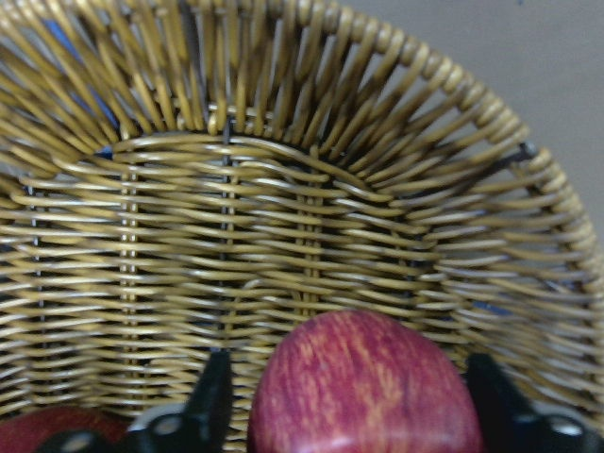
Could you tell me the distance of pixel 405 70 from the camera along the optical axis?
0.118 meters

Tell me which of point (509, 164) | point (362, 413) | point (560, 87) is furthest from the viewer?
point (560, 87)

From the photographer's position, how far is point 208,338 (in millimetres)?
158

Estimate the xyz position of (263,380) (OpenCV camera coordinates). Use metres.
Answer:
(-0.011, 0.040, 0.114)

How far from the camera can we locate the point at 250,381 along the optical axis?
163mm

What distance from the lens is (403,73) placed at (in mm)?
120

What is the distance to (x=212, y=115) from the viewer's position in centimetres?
13.8

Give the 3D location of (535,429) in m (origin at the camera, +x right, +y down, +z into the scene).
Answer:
(0.054, 0.048, 0.103)

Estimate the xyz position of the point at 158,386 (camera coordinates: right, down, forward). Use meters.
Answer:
(-0.055, 0.060, 0.163)

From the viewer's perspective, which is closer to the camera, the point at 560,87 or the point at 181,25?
the point at 181,25

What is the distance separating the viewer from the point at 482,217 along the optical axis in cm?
13.7

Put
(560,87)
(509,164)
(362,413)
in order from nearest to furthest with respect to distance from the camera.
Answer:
(362,413) → (509,164) → (560,87)

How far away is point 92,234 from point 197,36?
7.5cm

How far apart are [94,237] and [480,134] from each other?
0.125m

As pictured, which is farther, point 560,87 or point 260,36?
point 560,87

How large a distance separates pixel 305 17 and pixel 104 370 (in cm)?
13.8

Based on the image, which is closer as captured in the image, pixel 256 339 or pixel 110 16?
pixel 110 16

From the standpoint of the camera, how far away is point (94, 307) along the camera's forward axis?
153 millimetres

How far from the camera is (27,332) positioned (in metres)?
0.154

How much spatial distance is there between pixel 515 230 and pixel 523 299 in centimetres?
2.5

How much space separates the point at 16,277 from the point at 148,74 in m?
0.083

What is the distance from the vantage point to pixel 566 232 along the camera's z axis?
12.3 centimetres

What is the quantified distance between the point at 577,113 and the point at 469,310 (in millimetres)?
76
